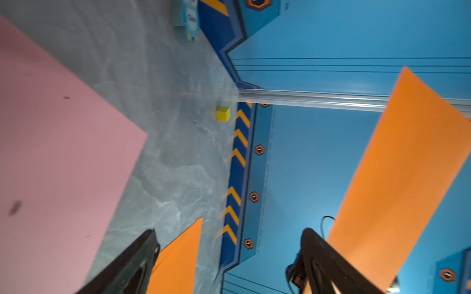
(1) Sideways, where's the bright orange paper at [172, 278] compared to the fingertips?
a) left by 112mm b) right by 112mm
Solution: a)
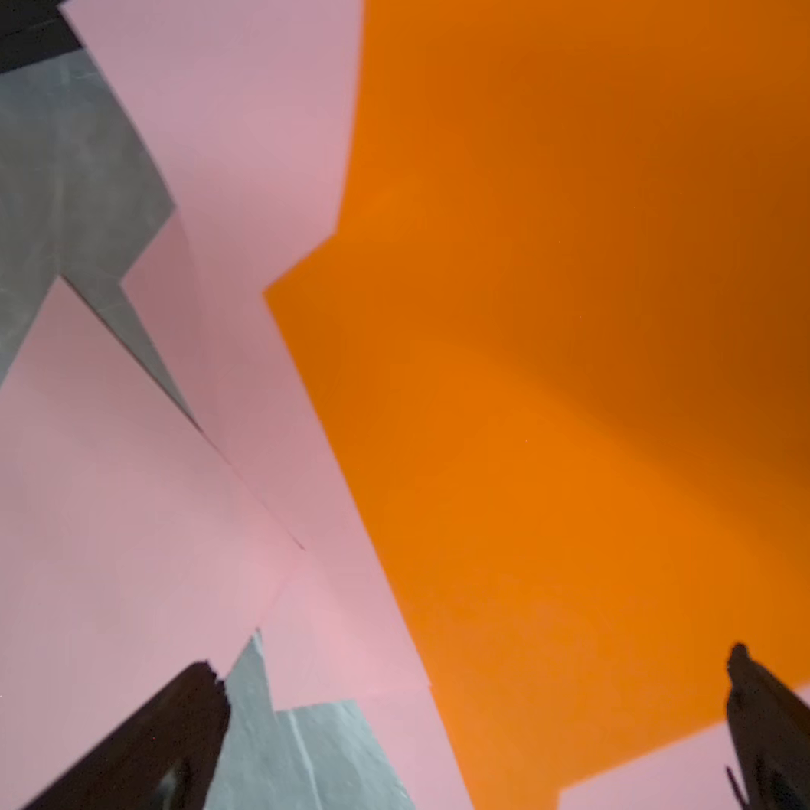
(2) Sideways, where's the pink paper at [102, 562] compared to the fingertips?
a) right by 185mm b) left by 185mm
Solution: b)
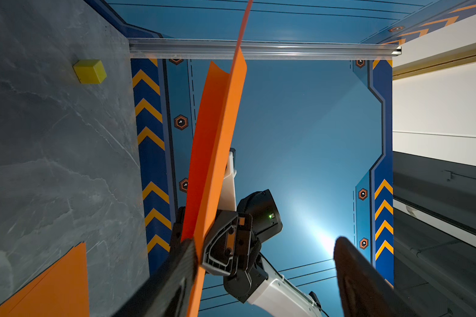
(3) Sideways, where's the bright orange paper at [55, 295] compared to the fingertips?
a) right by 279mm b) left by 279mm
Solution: b)
